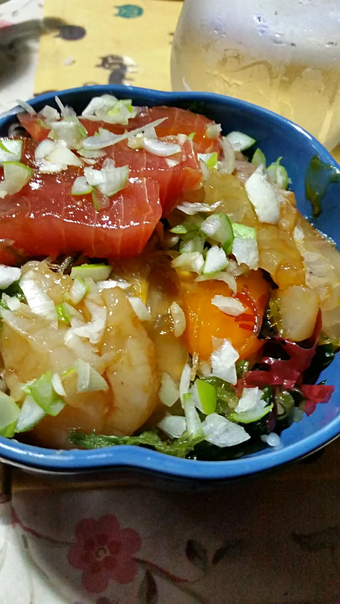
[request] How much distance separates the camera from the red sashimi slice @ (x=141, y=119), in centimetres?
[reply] The camera is 23.1 centimetres from the red sashimi slice @ (x=141, y=119).
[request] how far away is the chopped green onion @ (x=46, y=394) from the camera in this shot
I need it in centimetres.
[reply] It's 17.9 centimetres away.
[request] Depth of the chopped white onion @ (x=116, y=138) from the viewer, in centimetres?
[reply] Estimated at 21.1 centimetres.
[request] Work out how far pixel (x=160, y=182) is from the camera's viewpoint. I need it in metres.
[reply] 0.201 metres from the camera.
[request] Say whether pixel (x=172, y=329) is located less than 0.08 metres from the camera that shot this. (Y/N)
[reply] N.
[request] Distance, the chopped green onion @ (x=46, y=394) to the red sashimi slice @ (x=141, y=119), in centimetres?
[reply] roughly 10.9 centimetres
